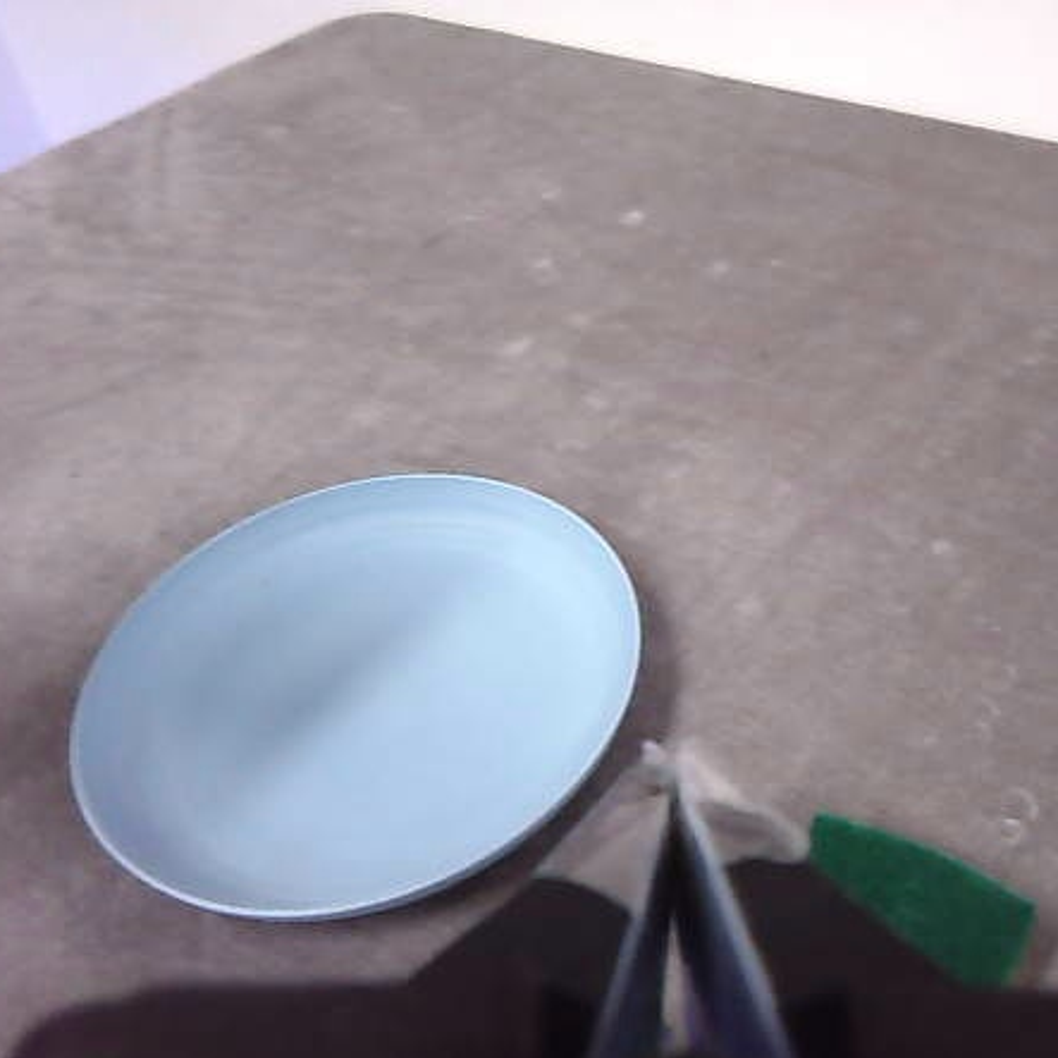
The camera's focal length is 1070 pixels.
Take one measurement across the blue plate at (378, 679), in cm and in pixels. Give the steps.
Actual size: about 19.7 cm
Opposite edges: (93, 828), (619, 565)
Size in the image = sqrt((619 - 93)^2 + (828 - 565)^2) = 588 px
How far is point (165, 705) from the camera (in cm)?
39.6
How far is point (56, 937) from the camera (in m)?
0.352
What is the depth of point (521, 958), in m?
0.082
